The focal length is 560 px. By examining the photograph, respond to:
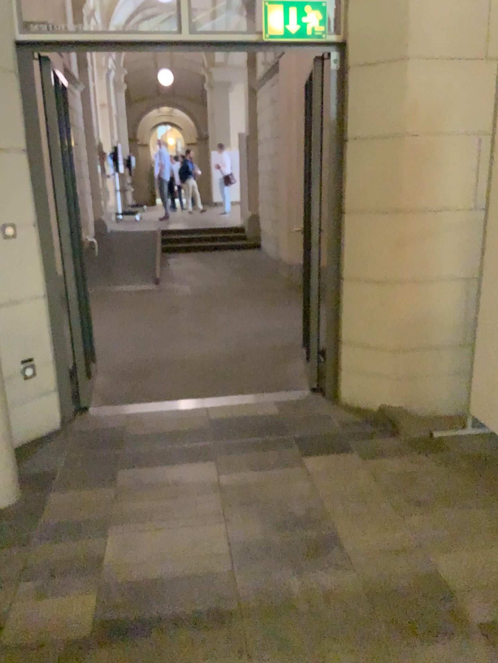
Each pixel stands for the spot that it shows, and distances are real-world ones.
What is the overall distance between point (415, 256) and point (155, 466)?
6.09ft

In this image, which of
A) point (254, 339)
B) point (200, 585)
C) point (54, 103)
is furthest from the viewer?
point (254, 339)

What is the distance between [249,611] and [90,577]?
622 mm

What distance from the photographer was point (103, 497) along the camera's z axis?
262 cm

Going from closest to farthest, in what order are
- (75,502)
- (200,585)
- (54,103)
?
(200,585) < (75,502) < (54,103)

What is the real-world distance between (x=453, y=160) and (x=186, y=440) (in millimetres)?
2165

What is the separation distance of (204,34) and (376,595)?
2.88m

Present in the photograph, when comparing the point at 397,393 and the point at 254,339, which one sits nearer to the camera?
the point at 397,393

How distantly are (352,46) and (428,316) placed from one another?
1577 mm

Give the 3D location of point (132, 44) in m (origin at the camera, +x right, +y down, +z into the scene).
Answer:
(-0.65, -1.57, 3.12)

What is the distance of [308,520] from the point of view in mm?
2422

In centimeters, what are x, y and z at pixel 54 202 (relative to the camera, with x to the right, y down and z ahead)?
(-112, -71, 324)

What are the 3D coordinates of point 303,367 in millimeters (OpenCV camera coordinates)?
(422, 332, 4258)

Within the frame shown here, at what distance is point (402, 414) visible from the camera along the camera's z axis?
11.1ft

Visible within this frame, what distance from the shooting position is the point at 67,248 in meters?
3.41

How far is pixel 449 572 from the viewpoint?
2.09m

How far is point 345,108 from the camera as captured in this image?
322cm

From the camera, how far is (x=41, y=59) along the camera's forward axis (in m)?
3.12

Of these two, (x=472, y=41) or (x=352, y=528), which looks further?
(x=472, y=41)

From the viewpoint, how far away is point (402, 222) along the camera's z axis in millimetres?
3176

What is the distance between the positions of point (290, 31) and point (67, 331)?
2.17 meters

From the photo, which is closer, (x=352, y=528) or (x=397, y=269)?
(x=352, y=528)

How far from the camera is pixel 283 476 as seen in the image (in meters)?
2.78
